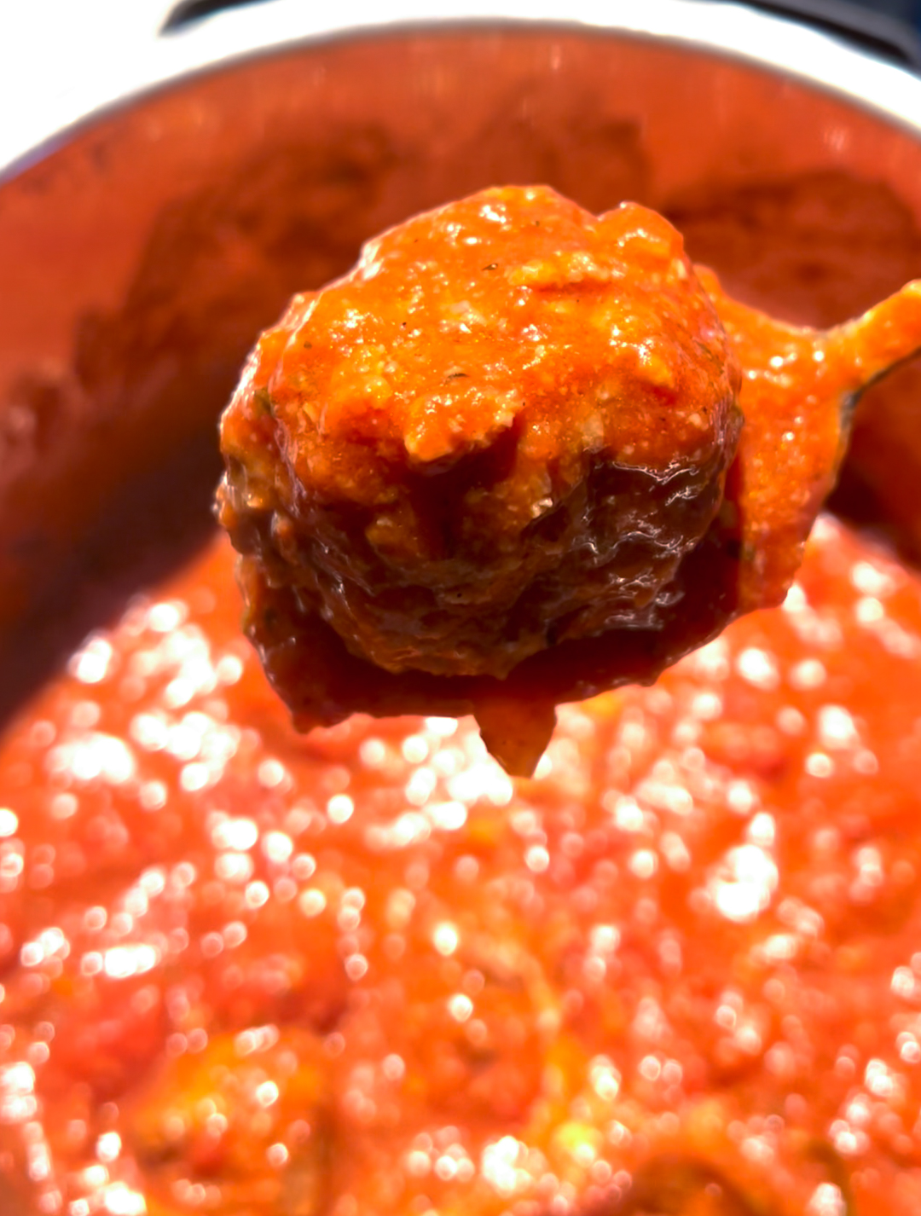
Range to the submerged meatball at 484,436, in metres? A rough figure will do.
0.14
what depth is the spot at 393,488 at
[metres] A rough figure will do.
0.15
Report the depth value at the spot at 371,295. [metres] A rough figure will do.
0.15
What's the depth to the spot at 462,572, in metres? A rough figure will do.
0.15
